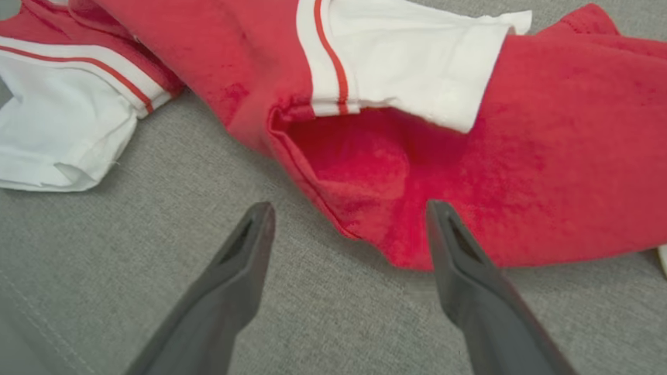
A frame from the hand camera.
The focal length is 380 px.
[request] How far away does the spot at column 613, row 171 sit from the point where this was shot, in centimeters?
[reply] About 13.0 cm
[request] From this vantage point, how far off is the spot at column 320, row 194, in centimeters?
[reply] About 14.0 cm
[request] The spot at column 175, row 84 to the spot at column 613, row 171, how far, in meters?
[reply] About 0.209 m
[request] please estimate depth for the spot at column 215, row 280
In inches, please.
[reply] About 3.1 in
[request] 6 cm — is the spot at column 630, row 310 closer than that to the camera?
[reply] No
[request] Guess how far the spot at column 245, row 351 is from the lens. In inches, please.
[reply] About 6.2 in
